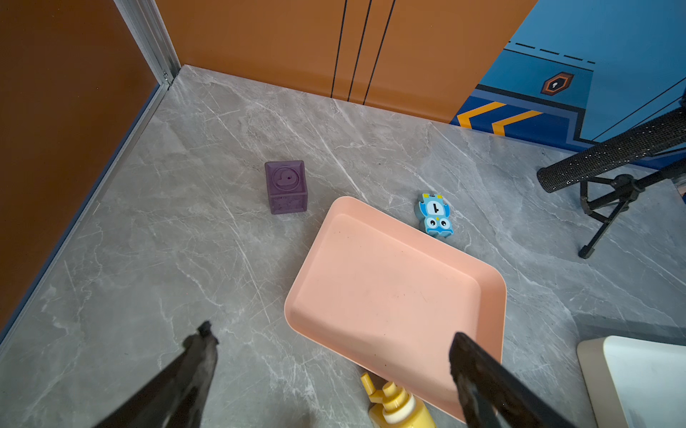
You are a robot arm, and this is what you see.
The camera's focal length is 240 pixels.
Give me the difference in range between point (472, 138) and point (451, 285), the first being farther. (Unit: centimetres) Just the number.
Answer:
14.2
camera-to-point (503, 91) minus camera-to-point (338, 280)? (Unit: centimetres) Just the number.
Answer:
12.8
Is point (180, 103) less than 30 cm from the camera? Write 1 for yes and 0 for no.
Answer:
0
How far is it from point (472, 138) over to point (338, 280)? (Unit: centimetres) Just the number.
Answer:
40.3
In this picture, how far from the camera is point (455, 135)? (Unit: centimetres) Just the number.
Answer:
50.3
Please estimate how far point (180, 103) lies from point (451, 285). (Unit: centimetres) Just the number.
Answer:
54.1
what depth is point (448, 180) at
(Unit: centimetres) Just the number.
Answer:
44.9
